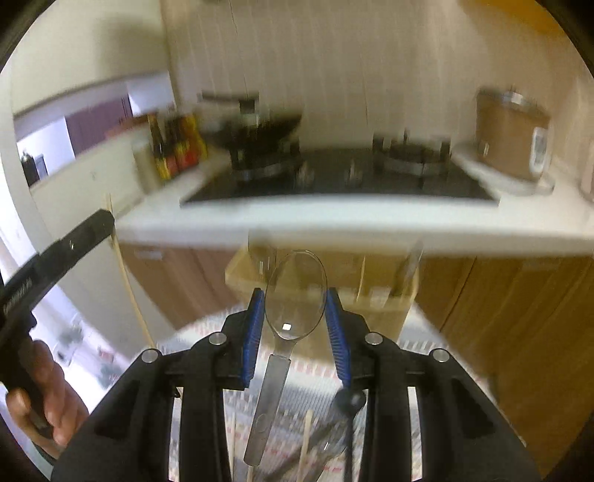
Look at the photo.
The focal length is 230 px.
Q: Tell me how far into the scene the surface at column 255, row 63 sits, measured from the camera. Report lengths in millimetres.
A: Approx. 677 mm
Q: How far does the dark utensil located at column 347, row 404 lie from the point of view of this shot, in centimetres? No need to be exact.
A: Approx. 21 cm
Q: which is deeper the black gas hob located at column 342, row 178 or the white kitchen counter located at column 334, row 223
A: The black gas hob
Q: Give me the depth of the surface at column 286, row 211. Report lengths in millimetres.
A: Approx. 401 mm
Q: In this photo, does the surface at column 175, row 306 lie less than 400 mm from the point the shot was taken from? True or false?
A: False
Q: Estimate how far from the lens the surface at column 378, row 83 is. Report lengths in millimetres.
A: Approx. 634 mm
